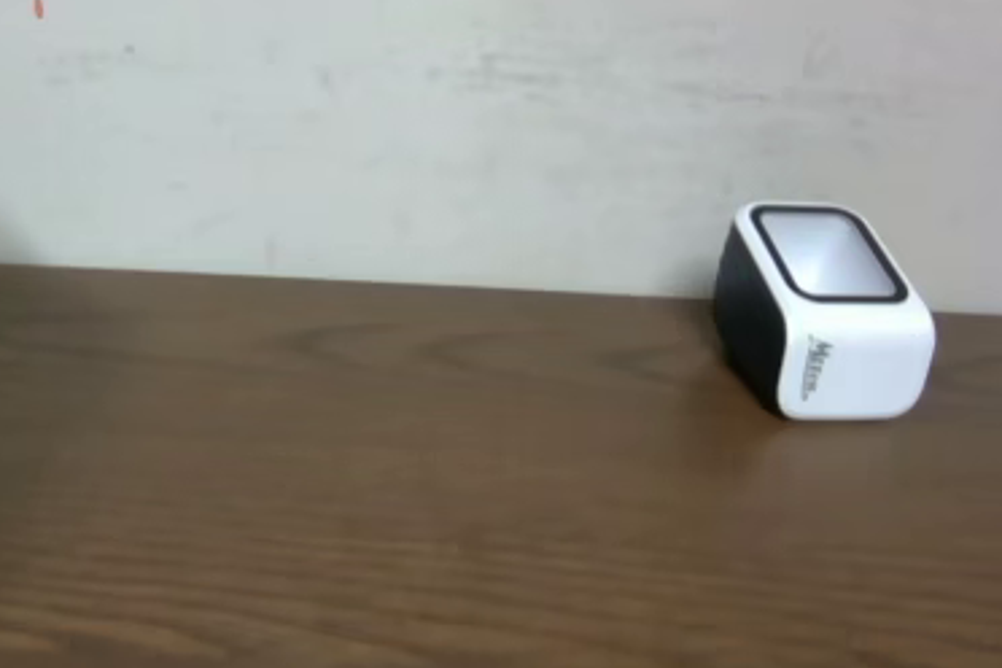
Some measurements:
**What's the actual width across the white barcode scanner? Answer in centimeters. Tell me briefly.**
I'd say 11.6cm.

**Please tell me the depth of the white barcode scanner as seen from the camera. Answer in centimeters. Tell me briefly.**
45.5cm from the camera.

